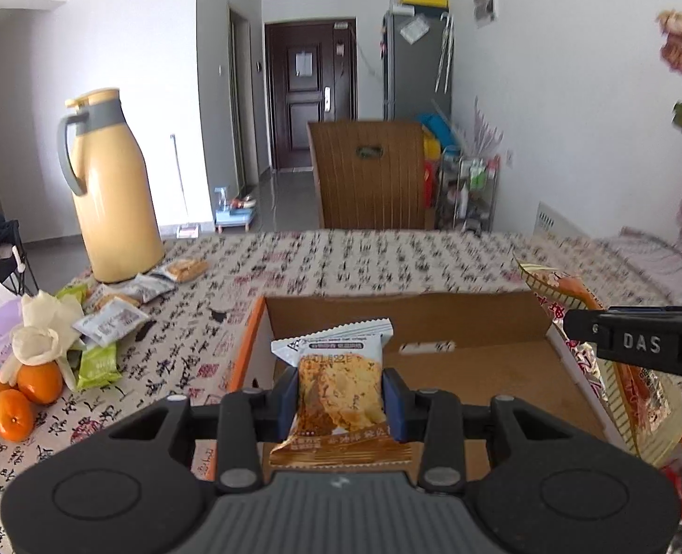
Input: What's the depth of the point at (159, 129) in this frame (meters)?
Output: 2.255 meters.
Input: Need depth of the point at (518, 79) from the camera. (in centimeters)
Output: 143.4 centimeters or so.
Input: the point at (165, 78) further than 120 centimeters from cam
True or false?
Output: True
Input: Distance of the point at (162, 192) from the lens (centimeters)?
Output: 250.5 centimeters or so.
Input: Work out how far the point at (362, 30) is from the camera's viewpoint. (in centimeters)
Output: Somewhere near 362.2 centimeters.
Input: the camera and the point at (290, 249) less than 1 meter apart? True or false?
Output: True
